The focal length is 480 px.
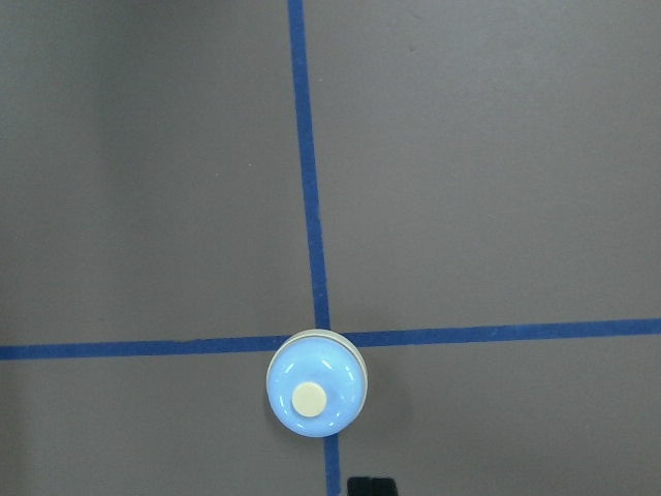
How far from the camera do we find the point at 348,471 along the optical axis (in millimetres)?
313

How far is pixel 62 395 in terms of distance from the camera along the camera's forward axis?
32.9cm

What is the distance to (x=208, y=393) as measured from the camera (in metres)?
0.32

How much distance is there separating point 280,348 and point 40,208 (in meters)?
0.20

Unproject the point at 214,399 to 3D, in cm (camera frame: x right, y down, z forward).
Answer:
(-7.8, 10.3, 32.0)

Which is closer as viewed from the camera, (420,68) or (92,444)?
(420,68)

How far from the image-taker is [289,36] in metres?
0.31

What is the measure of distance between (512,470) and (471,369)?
70 millimetres

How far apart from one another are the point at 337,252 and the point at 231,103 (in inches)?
4.78

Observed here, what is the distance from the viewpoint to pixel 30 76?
0.33m

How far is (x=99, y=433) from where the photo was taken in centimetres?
32.7

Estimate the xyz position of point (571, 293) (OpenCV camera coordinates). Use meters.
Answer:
(0.152, 0.030, 0.300)

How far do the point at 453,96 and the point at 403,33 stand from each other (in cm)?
5.2

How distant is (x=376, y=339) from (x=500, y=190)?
124mm

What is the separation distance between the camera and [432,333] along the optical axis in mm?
307

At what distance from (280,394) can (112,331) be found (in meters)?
0.13

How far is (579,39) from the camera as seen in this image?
0.30 metres

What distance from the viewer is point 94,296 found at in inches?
12.87

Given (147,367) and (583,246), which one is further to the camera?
(147,367)

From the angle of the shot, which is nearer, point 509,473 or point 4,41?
point 509,473

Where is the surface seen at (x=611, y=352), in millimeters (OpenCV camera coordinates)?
(177, 67, 298)
